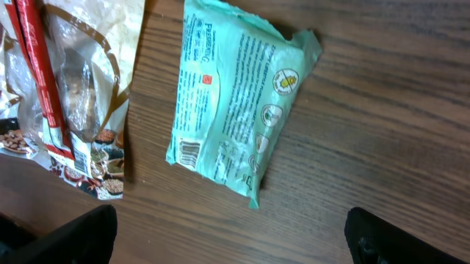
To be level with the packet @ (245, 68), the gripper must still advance 0.05 m.
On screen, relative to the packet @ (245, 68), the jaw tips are lower.
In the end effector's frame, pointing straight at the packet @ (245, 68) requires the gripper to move up.
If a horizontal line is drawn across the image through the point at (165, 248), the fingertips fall above it.
